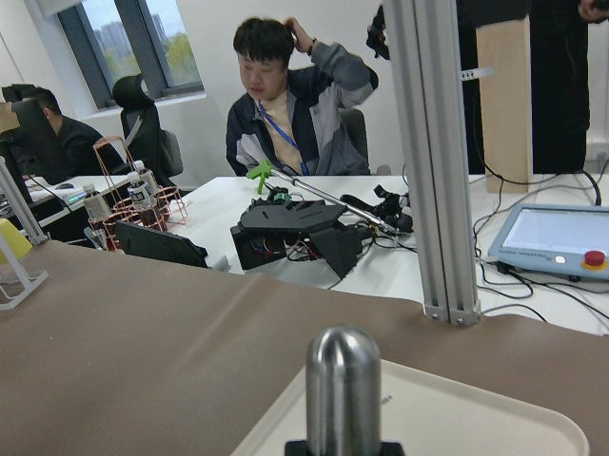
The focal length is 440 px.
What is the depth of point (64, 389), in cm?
64.0
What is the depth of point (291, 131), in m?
1.408
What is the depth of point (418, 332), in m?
0.550
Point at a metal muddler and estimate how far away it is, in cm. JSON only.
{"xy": [343, 356], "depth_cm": 12.3}
